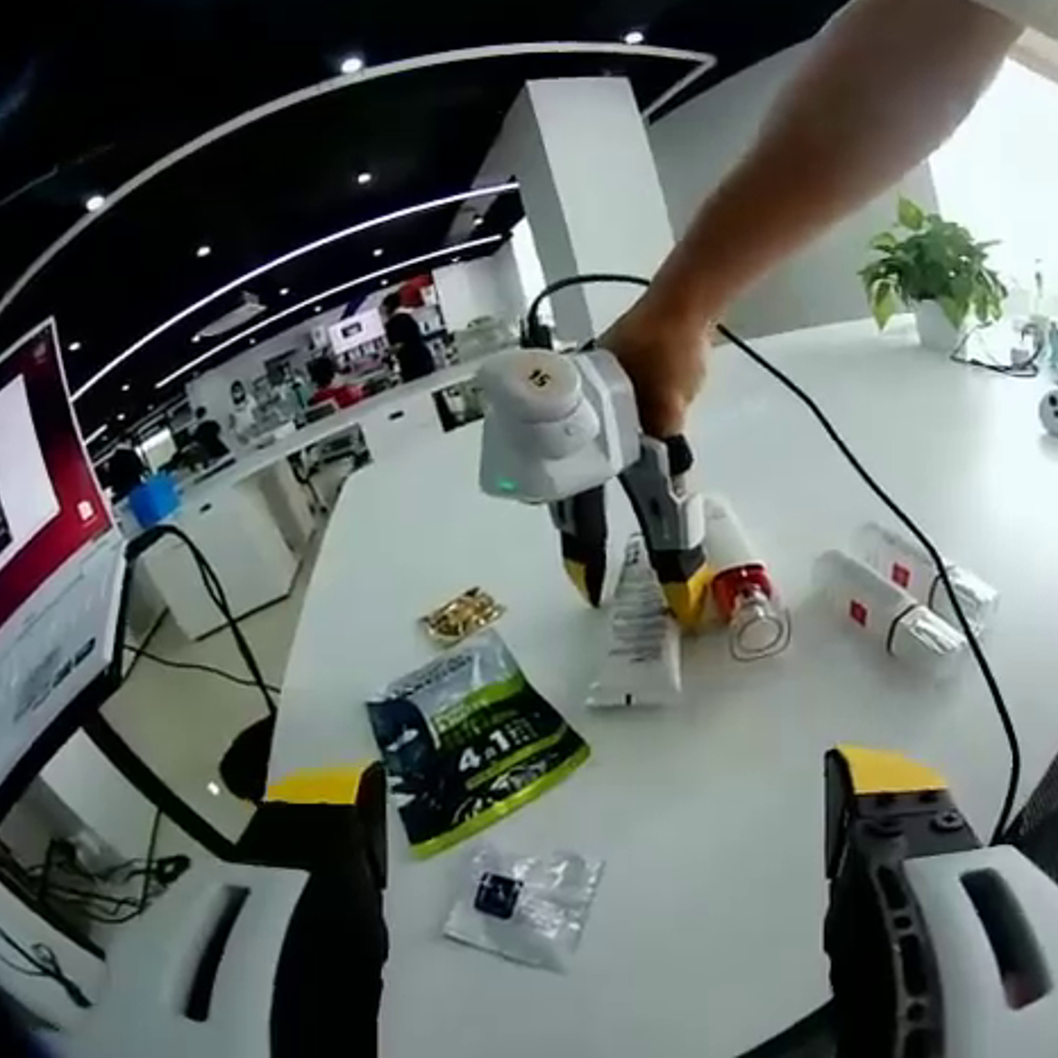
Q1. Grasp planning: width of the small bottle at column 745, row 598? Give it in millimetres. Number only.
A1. 36

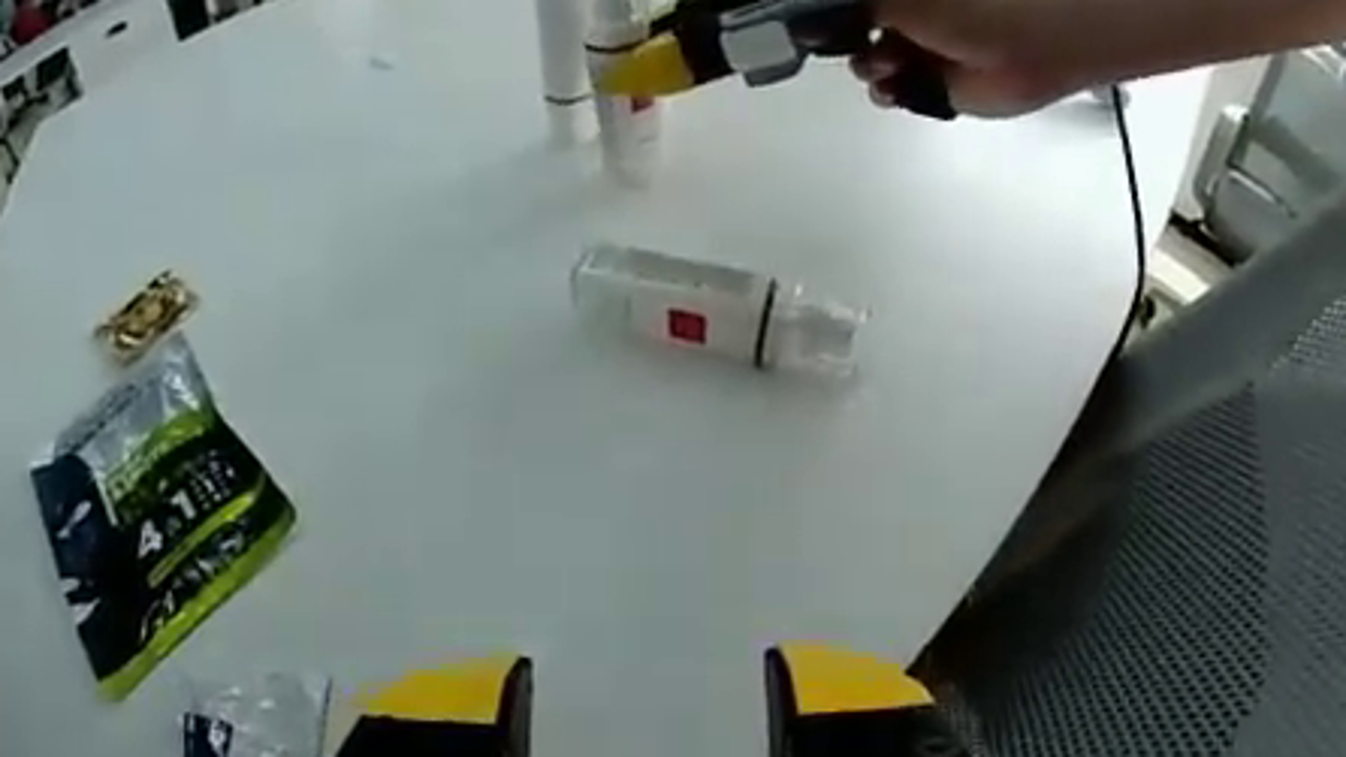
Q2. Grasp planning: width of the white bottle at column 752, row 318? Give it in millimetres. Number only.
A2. 35

